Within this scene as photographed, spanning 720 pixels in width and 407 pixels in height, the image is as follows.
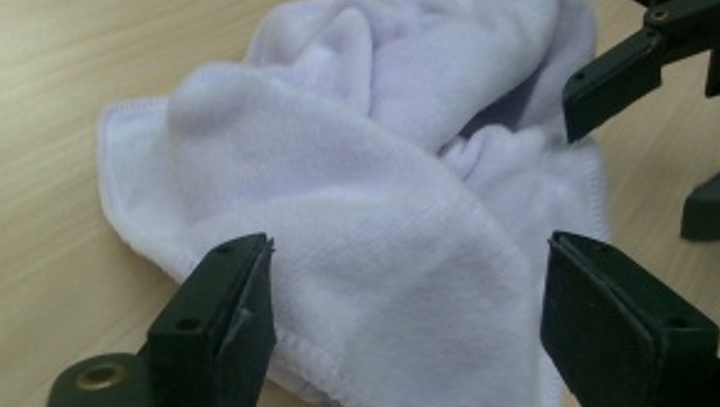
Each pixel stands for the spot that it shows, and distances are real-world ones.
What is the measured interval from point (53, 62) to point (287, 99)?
7.28 inches

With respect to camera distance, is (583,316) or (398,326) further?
(398,326)

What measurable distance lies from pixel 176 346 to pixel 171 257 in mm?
103

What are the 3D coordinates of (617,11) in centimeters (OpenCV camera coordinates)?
(21.1, -15.7, 44.8)

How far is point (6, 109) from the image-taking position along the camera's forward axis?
0.806ft

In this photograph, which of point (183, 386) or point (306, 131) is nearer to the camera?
point (183, 386)

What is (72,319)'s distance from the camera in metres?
0.192

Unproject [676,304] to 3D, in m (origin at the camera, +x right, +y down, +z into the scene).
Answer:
(0.044, 0.014, 0.073)

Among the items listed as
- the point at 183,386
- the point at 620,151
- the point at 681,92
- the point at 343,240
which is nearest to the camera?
the point at 183,386

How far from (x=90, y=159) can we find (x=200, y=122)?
0.355 ft

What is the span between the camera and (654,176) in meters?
0.322

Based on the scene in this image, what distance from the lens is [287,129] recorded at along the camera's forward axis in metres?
0.148

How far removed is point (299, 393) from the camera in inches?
7.43

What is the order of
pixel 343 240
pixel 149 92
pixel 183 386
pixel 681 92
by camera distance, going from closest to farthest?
pixel 183 386
pixel 343 240
pixel 149 92
pixel 681 92

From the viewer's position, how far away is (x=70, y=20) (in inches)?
11.57

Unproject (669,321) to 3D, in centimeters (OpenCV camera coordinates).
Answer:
(4.0, 1.5, 6.8)

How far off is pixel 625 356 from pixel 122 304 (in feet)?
0.590

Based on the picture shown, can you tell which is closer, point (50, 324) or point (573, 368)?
point (573, 368)

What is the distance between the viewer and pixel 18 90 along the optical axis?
255 millimetres

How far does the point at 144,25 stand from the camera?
1.000 ft

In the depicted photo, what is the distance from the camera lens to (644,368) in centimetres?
6.9

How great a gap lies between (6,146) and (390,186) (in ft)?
0.616

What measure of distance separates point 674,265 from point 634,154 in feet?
0.271
